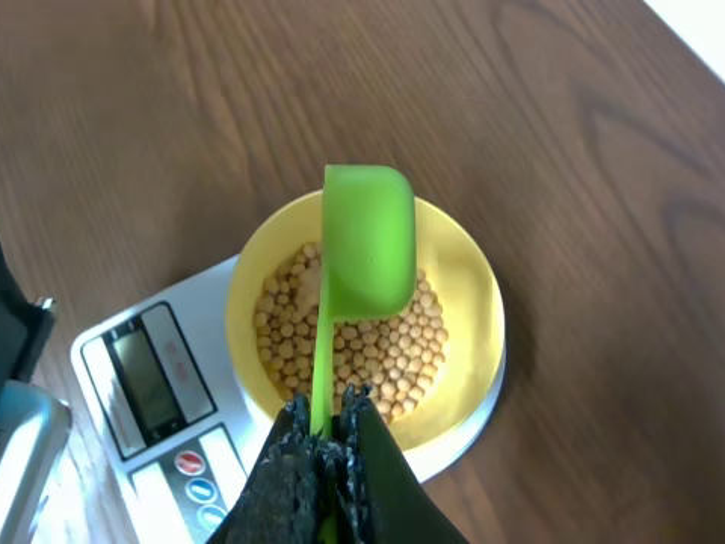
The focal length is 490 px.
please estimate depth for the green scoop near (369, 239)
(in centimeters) 11.4 cm
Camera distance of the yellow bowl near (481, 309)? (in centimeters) 22.6 cm
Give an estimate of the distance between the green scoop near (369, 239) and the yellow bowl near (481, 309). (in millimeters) 125 mm
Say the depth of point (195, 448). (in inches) 9.6 in
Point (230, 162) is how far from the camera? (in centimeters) 31.7 cm
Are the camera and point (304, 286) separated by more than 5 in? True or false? true
